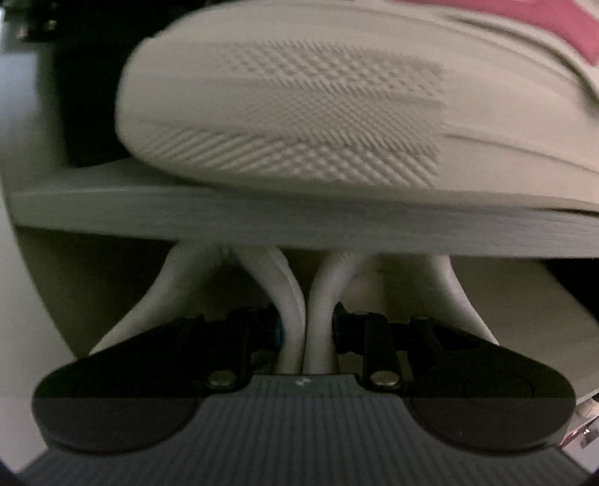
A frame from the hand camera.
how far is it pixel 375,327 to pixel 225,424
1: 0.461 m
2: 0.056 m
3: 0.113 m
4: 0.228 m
2
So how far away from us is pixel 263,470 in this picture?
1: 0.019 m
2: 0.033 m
2
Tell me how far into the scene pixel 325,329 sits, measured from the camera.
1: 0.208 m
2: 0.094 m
2
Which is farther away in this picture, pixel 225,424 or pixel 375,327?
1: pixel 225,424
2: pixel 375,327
2
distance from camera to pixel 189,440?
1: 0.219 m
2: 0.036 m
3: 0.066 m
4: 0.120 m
2
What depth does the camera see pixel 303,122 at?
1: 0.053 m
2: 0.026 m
1
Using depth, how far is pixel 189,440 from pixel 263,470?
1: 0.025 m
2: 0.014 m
2
